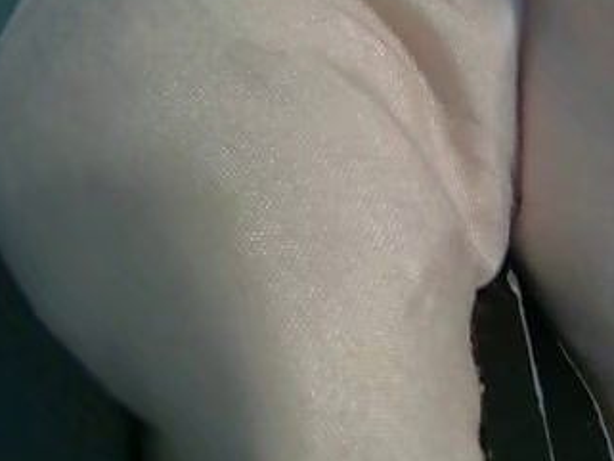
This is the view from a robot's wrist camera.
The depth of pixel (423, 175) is 0.071 metres.
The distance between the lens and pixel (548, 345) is 0.076 metres.
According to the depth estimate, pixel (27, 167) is 0.072 metres from the camera.
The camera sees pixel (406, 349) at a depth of 0.061 metres.
